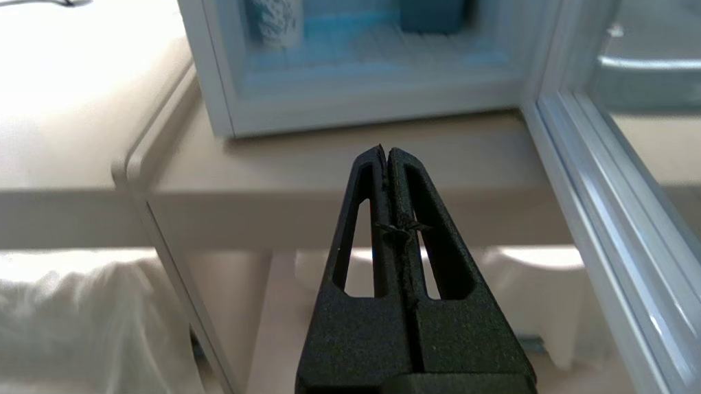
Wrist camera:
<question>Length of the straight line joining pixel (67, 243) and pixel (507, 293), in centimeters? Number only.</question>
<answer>60.9</answer>
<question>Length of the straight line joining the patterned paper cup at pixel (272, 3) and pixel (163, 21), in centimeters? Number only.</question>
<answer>39.1</answer>
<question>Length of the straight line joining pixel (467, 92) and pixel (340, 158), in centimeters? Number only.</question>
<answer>15.9</answer>
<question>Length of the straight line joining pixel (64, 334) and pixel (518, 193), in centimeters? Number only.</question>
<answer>78.7</answer>
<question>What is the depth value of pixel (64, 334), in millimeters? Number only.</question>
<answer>784</answer>
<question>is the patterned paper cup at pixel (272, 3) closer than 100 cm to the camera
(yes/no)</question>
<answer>Yes</answer>
